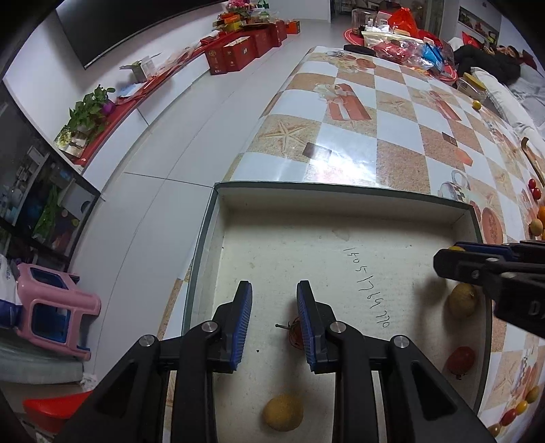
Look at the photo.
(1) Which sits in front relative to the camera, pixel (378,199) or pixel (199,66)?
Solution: Pixel (378,199).
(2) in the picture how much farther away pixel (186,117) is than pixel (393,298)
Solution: 1.056 metres.
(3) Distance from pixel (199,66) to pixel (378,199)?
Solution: 1.910 metres.
